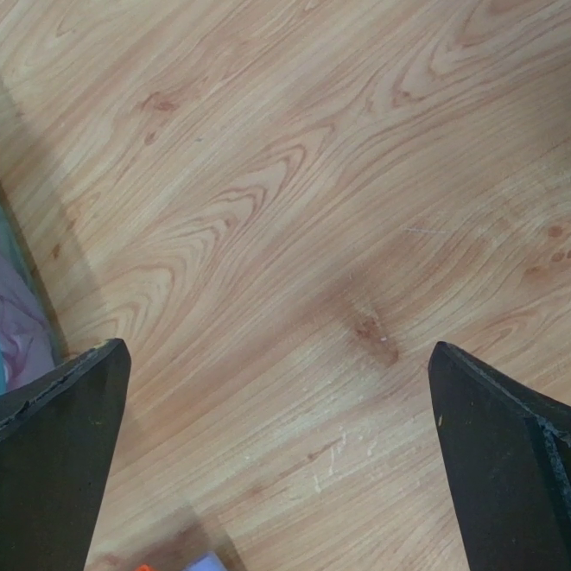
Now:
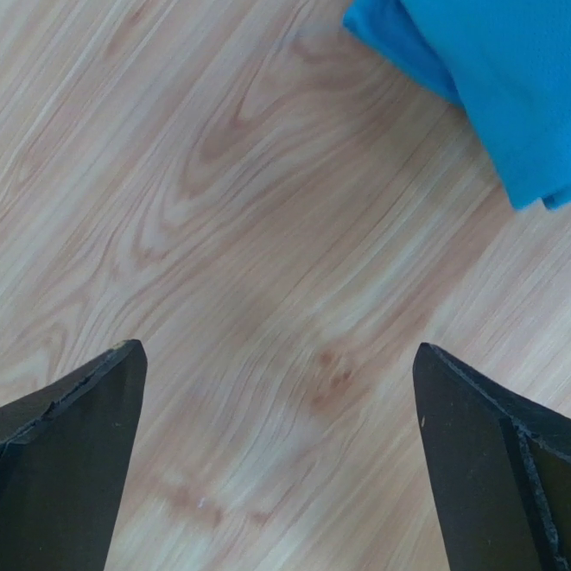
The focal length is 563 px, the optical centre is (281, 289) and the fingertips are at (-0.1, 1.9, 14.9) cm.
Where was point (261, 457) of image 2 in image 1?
[456, 312]
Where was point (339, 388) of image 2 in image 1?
[559, 264]
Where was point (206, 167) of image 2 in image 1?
[491, 20]
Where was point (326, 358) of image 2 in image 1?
[555, 232]
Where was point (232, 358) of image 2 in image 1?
[459, 209]
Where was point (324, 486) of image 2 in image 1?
[511, 358]
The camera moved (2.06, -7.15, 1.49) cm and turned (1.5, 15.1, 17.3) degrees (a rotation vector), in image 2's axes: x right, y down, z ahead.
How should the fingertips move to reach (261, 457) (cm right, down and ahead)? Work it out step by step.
Match in image 1: (456, 312)
Lens distortion: small
Corrected for the turn = (456, 312) rotated by (-1.5, -15.1, -17.3) degrees = (306, 296)
Parallax in y = 296 - 457 = -161 px
Pixels from centre = 296 - 289 = 7 px
Depth = (focal length × move down - pixels from centre × move ahead) / parallax = (563 × (-7.15) - 7 × 1.49) / (-161) = (-4025.45 - 10.43) / (-161) = -4035.88 / (-161) = 25.1 cm
Right of the camera = (x - centre x) × depth / focal length = (261 - 281) × 25.1 / 563 = -0.9 cm
Down from the camera = (y - centre y) × depth / focal length = (457 - 289) × 25.1 / 563 = 7.5 cm
From the fingertips = (right, down, depth) - fingertips = (-0.9, 7.5, 25.1) - (-0.1, 1.9, 14.9) = (-0.8, 5.6, 10.2) cm
Between the fingers? no
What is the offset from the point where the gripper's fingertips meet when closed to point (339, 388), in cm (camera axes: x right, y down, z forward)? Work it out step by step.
Match in image 1: (559, 264)
Lens distortion: small
Corrected for the turn = (559, 264) rotated by (-1.5, -15.1, -17.3) degrees = (378, 227)
Parallax in y = 227 - 388 = -161 px
Pixels from centre = 227 - 289 = -62 px
Depth = (focal length × move down - pixels from centre × move ahead) / parallax = (563 × (-7.15) - (-62) × 1.49) / (-161) = (-4025.45 - (-92.38)) / (-161) = -3933.07 / (-161) = 24.4 cm
Right of the camera = (x - centre x) × depth / focal length = (339 - 281) × 24.4 / 563 = 2.5 cm
Down from the camera = (y - centre y) × depth / focal length = (388 - 289) × 24.4 / 563 = 4.3 cm
From the fingertips = (right, down, depth) - fingertips = (2.5, 4.3, 24.4) - (-0.1, 1.9, 14.9) = (2.6, 2.4, 9.5) cm
Between the fingers? no
